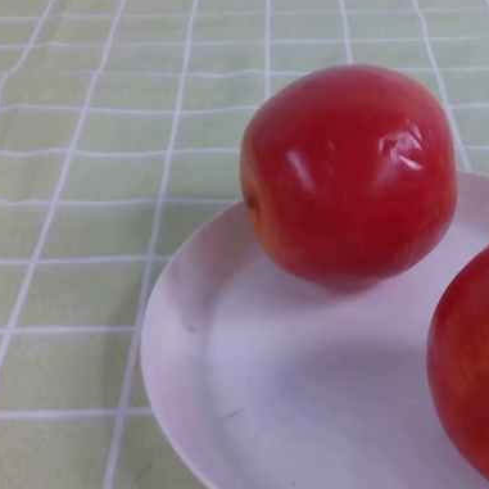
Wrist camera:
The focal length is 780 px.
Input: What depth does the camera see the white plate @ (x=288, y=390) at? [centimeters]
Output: Around 26.9 cm.
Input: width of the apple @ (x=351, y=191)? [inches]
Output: Around 2.9 in.
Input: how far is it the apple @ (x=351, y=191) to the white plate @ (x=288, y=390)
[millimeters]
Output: Around 73 mm.
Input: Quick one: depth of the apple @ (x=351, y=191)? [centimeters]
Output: Around 24.7 cm.
